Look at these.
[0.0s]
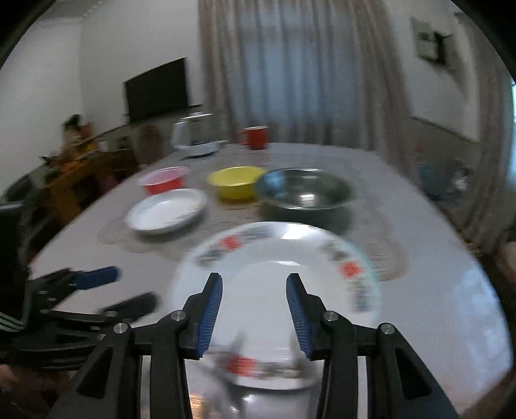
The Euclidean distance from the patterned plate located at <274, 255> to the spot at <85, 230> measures 18 inches.
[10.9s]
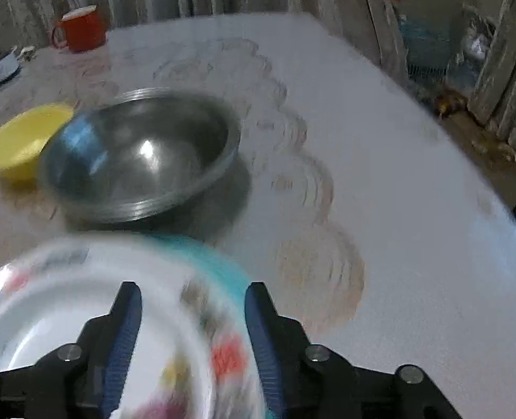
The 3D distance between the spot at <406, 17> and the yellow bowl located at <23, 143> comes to 94 inches.
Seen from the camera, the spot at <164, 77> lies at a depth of 18 inches.
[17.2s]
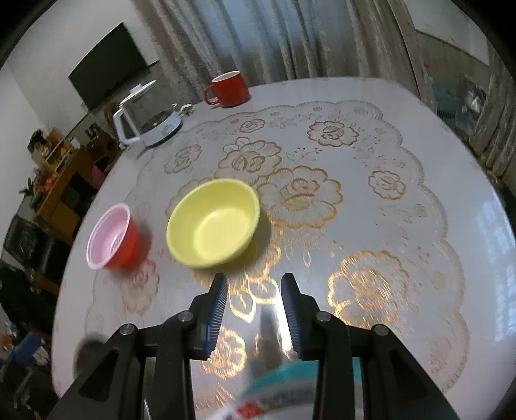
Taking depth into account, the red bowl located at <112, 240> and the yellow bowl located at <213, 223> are 8 inches apart.
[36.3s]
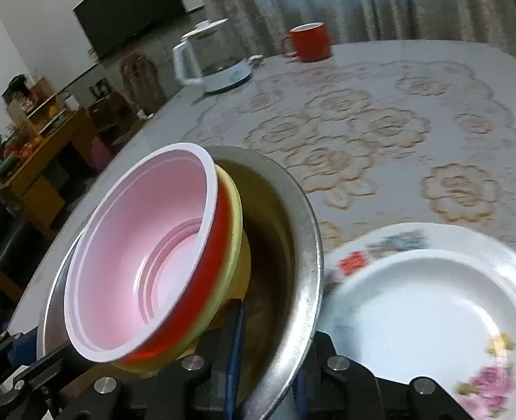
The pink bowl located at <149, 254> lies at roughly 7 inches from the camera.
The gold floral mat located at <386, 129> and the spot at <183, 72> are 19 inches apart.
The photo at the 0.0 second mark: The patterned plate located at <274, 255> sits 10 inches from the camera.
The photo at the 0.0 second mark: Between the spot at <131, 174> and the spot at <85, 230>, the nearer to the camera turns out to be the spot at <85, 230>.
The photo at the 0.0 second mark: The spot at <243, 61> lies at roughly 56 inches from the camera.
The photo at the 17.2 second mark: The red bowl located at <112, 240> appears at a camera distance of 12 inches.
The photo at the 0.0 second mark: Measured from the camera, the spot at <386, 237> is 11 inches away.
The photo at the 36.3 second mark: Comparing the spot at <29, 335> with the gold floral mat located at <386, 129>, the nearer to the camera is the spot at <29, 335>.
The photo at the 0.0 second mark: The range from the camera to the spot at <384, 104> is 47 inches.
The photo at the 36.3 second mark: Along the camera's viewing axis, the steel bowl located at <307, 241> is 4 inches out.
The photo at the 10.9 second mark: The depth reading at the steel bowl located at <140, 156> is 12 inches.
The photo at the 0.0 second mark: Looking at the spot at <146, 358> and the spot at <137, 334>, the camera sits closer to the spot at <137, 334>.
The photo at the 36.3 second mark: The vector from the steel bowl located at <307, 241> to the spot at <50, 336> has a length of 7 inches.
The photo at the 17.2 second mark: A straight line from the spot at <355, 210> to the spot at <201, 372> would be 10 inches long.
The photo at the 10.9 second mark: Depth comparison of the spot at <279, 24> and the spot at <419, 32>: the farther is the spot at <419, 32>.
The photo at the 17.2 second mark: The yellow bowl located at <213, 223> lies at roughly 10 inches from the camera.
